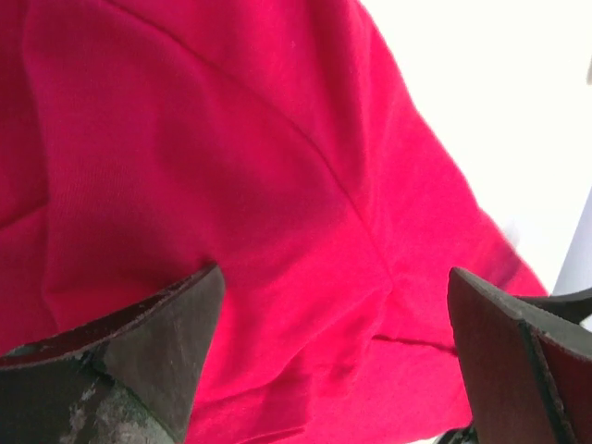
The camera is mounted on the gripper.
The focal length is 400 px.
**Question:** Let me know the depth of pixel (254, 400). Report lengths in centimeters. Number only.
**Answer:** 19.8

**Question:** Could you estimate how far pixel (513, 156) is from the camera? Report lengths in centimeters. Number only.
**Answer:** 31.4

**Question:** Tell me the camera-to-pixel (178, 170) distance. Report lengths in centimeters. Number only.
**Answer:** 13.4

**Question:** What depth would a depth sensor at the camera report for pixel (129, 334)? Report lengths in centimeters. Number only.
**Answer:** 8.6

